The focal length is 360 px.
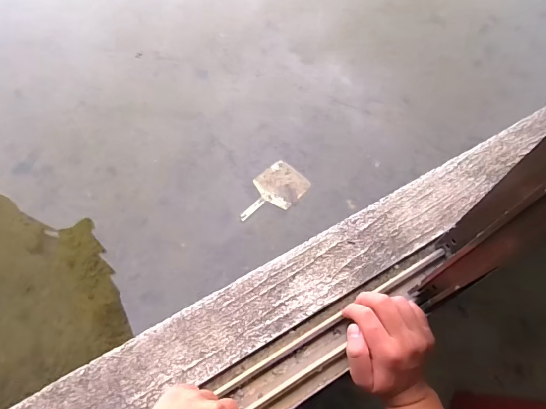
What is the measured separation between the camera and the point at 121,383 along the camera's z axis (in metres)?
0.44

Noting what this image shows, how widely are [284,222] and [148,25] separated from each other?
1514 millimetres

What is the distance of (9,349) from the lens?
139.0cm

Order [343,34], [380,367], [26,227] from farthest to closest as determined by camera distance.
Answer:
[343,34], [26,227], [380,367]

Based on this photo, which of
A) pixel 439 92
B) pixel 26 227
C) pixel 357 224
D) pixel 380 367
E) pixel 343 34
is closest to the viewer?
pixel 380 367

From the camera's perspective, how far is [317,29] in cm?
224.0

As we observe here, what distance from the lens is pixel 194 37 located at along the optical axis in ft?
6.95

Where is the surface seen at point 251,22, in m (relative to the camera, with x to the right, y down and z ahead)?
(-0.133, -1.158, 2.253)

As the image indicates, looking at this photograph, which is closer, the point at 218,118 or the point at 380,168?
the point at 380,168

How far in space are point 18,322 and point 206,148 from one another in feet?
3.44

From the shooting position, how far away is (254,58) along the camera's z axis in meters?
2.11

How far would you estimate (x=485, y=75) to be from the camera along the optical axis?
80.68 inches

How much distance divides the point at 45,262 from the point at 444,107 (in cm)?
209.7

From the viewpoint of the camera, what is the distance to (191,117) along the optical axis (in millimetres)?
1850

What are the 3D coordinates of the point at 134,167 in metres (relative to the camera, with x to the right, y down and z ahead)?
(-0.677, -0.185, 1.773)

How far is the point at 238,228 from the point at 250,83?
2.842ft

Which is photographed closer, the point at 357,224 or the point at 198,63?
the point at 357,224

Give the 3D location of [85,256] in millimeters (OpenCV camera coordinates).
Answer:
(-789, 217, 1538)

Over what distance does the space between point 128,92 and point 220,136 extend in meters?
0.54

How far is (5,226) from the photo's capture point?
1.61 m

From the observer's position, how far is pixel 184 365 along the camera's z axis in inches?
17.69

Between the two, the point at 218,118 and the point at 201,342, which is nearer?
the point at 201,342

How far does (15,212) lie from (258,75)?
137.8 cm
